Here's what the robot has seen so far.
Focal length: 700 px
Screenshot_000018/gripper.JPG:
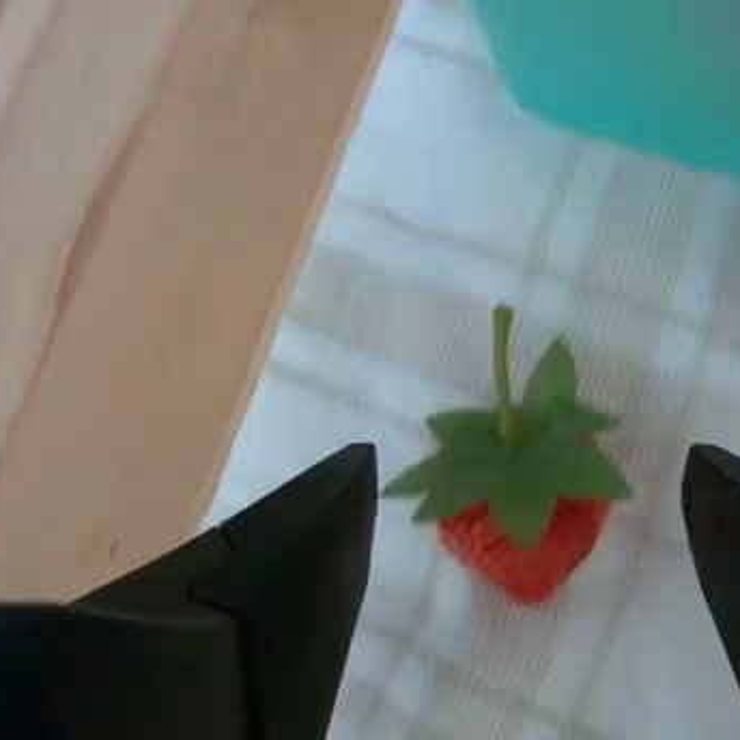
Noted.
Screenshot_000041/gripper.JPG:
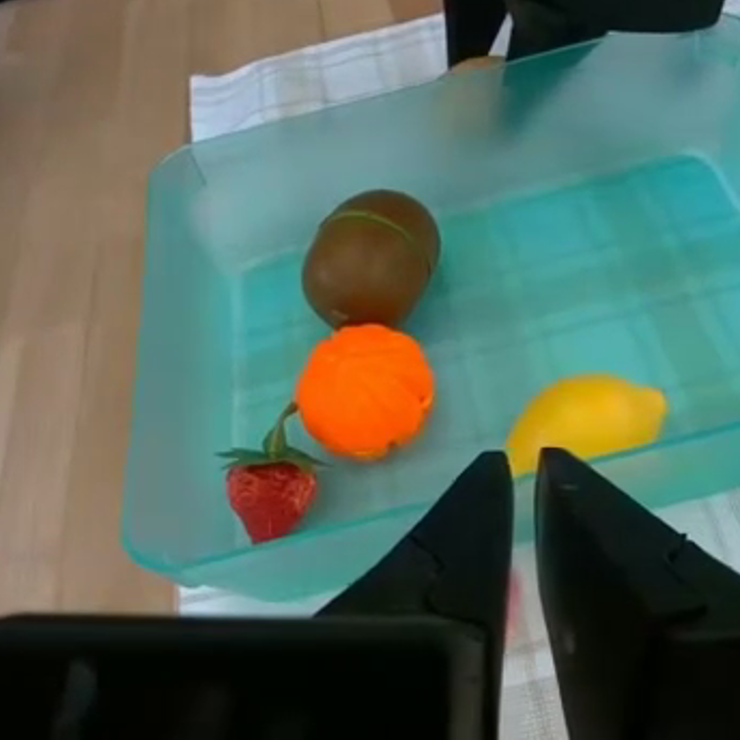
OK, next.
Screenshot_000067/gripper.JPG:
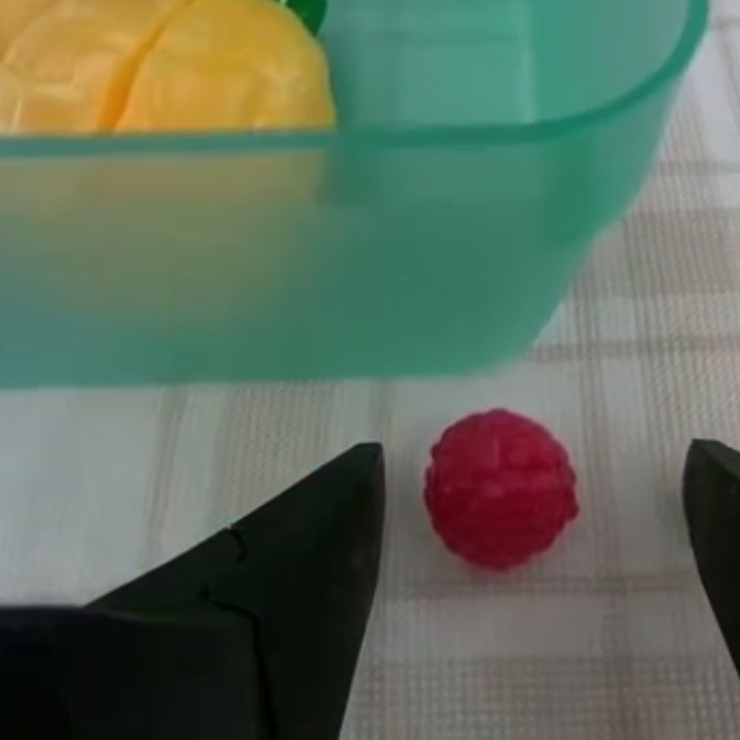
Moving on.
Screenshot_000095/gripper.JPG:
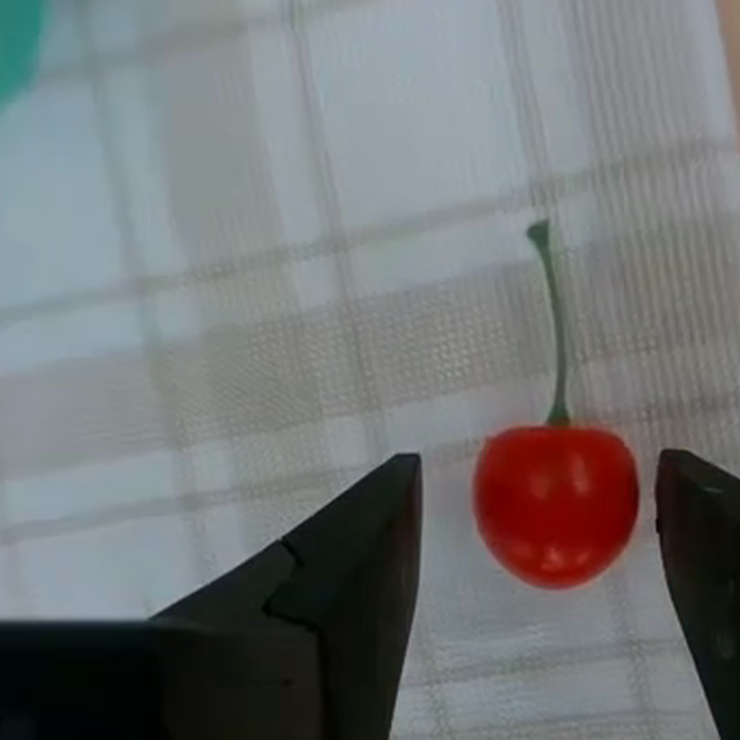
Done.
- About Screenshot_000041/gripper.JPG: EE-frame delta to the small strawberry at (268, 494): 7.7 cm left; 7.1 cm down; 11.5 cm forward
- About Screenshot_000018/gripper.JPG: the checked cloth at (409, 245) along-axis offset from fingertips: 5.2 cm
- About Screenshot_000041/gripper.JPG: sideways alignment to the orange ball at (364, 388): 4.5 cm left
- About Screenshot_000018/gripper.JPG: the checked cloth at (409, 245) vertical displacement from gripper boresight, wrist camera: 2.7 cm up
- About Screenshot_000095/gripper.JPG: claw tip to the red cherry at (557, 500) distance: 1.0 cm
